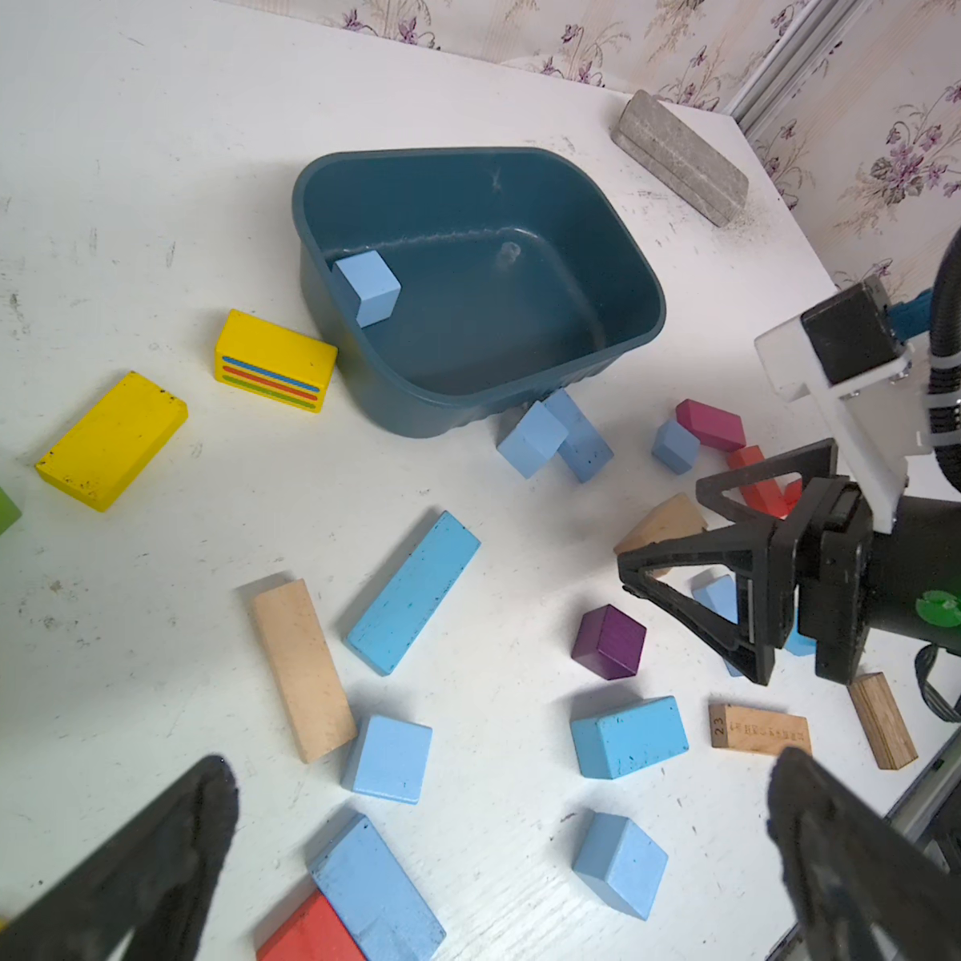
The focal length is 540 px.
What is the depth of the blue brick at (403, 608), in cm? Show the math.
True size ≈ 8.5 cm
Opposite edges: (364, 660), (465, 528)
Size in pixels = sqrt((465 - 364)^2 + (660 - 528)^2) = 166 px
Distance from the camera = focal length * true size / size in pixels = 540 * 8.5 / 166 = 27.7 cm
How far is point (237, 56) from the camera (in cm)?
39.7
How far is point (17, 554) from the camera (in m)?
0.232
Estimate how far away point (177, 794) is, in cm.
8.1
